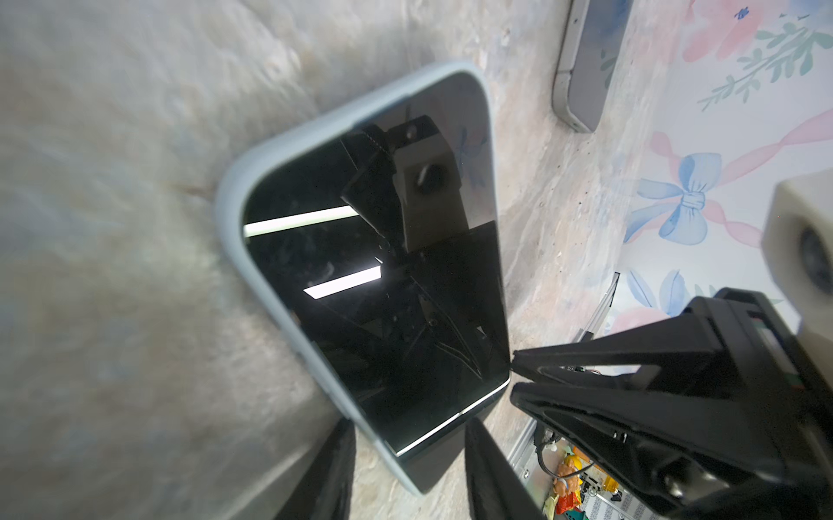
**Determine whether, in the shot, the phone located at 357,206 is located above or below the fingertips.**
Above

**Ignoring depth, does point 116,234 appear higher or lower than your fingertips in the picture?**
Higher

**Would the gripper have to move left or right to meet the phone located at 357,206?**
Left!

